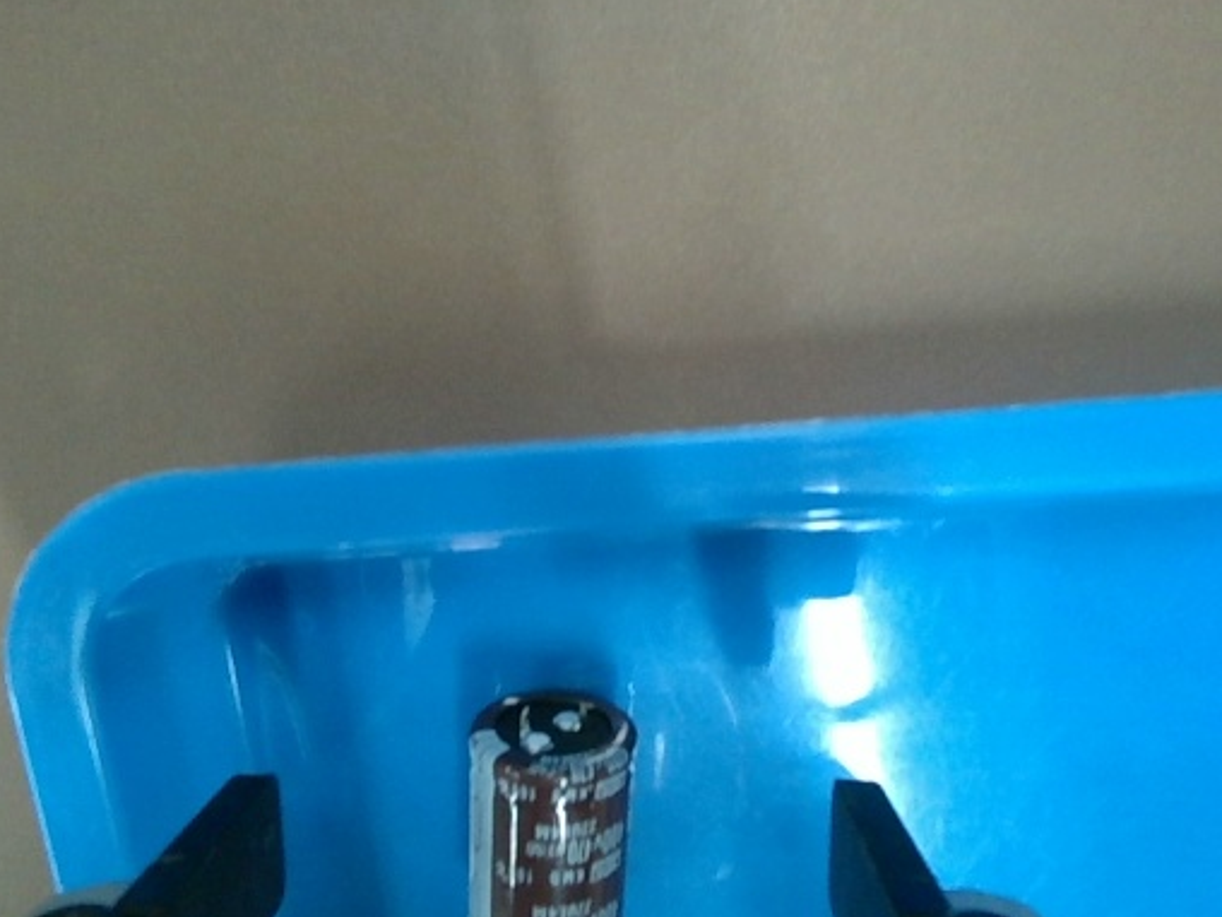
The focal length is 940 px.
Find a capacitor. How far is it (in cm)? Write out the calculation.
Pixel: (552, 877)
Opposite edges: (470, 843), (626, 843)
Size in the image = 626 - 470 = 156 px
Actual size ≈ 2.8 cm
Distance from the camera = focal length × actual size / size in the image = 940 × 2.8 / 156 = 16.9 cm
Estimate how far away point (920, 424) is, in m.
0.138
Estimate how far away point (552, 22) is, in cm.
15.6
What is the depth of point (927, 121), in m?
0.159
